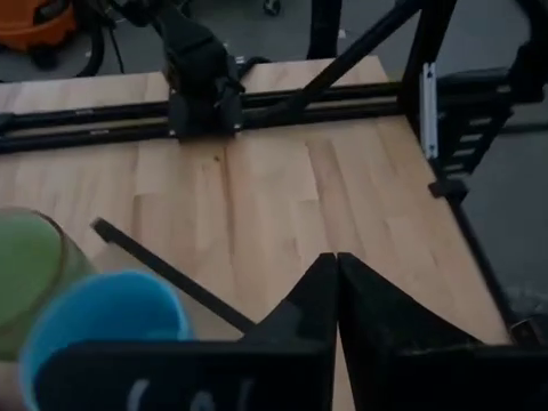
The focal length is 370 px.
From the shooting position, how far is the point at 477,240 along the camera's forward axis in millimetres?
511

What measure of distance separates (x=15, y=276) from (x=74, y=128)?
485 mm

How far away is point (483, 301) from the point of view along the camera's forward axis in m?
0.47

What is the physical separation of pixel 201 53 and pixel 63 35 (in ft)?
7.77

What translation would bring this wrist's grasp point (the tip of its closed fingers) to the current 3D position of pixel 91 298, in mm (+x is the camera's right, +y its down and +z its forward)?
(-134, 39, 135)

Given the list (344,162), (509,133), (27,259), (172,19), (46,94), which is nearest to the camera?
(27,259)

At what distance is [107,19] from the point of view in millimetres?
2465

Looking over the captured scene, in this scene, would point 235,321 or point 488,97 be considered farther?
point 488,97

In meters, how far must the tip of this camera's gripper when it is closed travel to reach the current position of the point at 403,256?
0.44

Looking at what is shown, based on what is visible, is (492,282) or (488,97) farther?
(488,97)

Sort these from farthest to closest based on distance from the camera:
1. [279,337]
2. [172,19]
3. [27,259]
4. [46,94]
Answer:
[46,94] → [172,19] → [27,259] → [279,337]

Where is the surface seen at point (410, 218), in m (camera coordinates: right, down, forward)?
(0.207, 0.020, 0.544)

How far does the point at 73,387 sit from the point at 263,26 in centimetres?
284.0

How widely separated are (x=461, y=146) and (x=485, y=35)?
2.05 m

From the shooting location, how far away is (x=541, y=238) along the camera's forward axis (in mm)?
1441

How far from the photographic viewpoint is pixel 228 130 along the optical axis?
0.64 metres

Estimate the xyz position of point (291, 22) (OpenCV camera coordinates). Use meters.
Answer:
(0.130, -1.298, 2.619)

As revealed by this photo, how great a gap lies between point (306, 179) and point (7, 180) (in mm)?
470

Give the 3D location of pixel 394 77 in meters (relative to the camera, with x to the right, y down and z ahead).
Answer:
(0.244, -0.259, 0.728)

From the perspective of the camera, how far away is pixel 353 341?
83 mm

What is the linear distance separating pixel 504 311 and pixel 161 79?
2.349ft

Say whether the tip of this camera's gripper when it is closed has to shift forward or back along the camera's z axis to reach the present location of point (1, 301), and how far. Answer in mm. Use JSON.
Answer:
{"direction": "forward", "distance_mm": 135}

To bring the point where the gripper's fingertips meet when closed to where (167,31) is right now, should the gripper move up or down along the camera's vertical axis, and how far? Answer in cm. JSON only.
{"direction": "up", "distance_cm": 25.9}

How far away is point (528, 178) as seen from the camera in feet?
5.31

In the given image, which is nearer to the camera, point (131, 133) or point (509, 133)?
point (131, 133)

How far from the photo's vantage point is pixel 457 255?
1.661 ft

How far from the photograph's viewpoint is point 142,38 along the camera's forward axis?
98.70 inches
